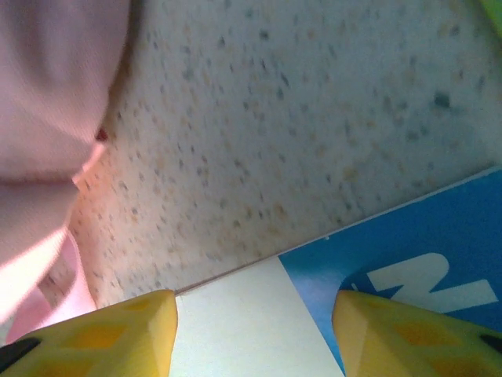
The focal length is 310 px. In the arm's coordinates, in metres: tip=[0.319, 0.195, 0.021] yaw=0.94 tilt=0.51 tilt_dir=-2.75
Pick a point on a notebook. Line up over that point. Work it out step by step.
Notebook: at (259, 326)
Where the gripper would land: (270, 288)
Offset right in the image ≈ -0.005 m
Offset up in the image ≈ -0.016 m
Image right, in the arm's axes = (cos(yaw), sin(yaw)) = (cos(0.94), sin(0.94)) = (0.590, 0.808)
Image up, in the arm's axes = (-sin(yaw), cos(yaw)) = (-0.808, 0.590)
Move = offset right × image right + offset up × image up = -0.005 × (0.590, 0.808) + (-0.016) × (-0.808, 0.590) = (0.010, -0.013) m
New position = tip + move = (0.319, 0.195) + (0.010, -0.013) = (0.329, 0.182) m
Length of the move = √(0.010² + (-0.013)²) = 0.016 m
Lined up before moving (within 0.02 m)? 0.016 < 0.02, so yes
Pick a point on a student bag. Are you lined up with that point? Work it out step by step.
Student bag: at (47, 94)
Where the gripper would land: (270, 288)
Offset right in the image ≈ -0.055 m
Offset up in the image ≈ 0.063 m
Image right, in the arm's axes = (cos(yaw), sin(yaw)) = (cos(0.94), sin(0.94)) = (0.590, 0.808)
Image up, in the arm's axes = (-sin(yaw), cos(yaw)) = (-0.808, 0.590)
Move = offset right × image right + offset up × image up = -0.055 × (0.590, 0.808) + 0.063 × (-0.808, 0.590) = (-0.083, -0.007) m
New position = tip + move = (0.319, 0.195) + (-0.083, -0.007) = (0.236, 0.188) m
Length of the move = √((-0.083)² + (-0.007)²) = 0.083 m
Lined up (within 0.02 m)? 0.083 ≥ 0.02, so no
